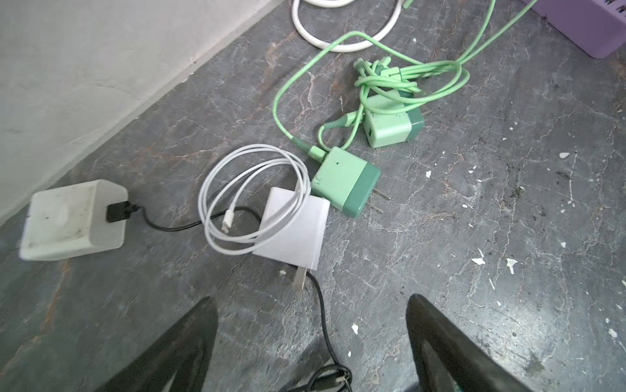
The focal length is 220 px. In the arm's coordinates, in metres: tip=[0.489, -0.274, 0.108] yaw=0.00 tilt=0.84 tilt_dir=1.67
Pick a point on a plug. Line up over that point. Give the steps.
Plug: at (344, 181)
Where the gripper would land: (322, 296)
Error right in the image ≈ 0.021 m
Error up in the image ≈ 0.080 m
Image right, in the arm's axes = (cos(yaw), sin(yaw)) = (cos(0.00), sin(0.00)) = (1.000, 0.000)
Image up, in the arm's axes = (-sin(yaw), cos(yaw)) = (0.000, 1.000)
Move = error right × image right + error up × image up = 0.021 × (1.000, 0.000) + 0.080 × (0.000, 1.000) = (0.021, 0.080) m
Target = tip + move = (0.489, -0.274) + (0.021, 0.080) = (0.510, -0.194) m
Distance to move = √(0.021² + 0.080²) = 0.083 m
Lined up before moving (within 0.02 m)? 0.083 ≥ 0.02, so no
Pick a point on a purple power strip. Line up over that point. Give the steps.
Purple power strip: at (568, 18)
Where the gripper would land: (322, 296)
Error right in the image ≈ 0.263 m
Error up in the image ≈ 0.245 m
Image right, in the arm's axes = (cos(yaw), sin(yaw)) = (cos(0.00), sin(0.00)) = (1.000, 0.000)
Image up, in the arm's axes = (-sin(yaw), cos(yaw)) = (0.000, 1.000)
Move = error right × image right + error up × image up = 0.263 × (1.000, 0.000) + 0.245 × (0.000, 1.000) = (0.263, 0.245) m
Target = tip + move = (0.489, -0.274) + (0.263, 0.245) = (0.752, -0.029) m
Distance to move = √(0.263² + 0.245²) = 0.359 m
Lined up before moving (within 0.02 m)? 0.359 ≥ 0.02, so no
